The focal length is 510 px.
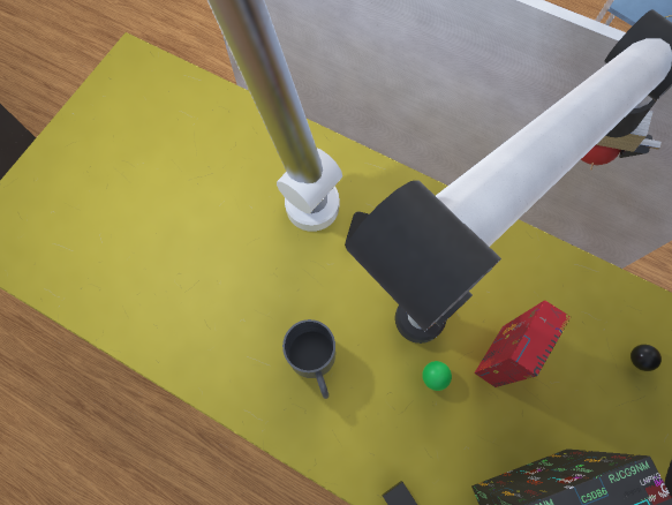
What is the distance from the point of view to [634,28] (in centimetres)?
48.2

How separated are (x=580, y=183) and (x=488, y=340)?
0.525 meters

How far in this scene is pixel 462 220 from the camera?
0.282 metres

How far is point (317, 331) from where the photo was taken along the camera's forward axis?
0.796 metres

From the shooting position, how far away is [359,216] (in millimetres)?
862

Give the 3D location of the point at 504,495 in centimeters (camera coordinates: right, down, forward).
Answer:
(19.9, 28.7, 61.2)

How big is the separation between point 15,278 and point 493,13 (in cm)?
90.5

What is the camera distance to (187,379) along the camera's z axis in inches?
30.87

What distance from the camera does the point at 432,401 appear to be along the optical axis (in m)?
0.773

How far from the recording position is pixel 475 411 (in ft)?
2.522

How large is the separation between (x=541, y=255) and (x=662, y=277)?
0.863 meters

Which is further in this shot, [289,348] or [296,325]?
[289,348]

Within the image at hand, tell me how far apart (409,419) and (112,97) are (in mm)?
774

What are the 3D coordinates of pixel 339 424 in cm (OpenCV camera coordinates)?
(0.5, 25.5, 76.3)

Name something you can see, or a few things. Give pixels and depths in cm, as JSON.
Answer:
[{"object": "box", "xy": [523, 345], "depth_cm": 62.6}, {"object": "ball", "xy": [437, 376], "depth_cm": 74.4}]

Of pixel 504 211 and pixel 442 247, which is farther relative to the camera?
pixel 504 211

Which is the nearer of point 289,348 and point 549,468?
point 549,468

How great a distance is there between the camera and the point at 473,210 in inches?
11.37
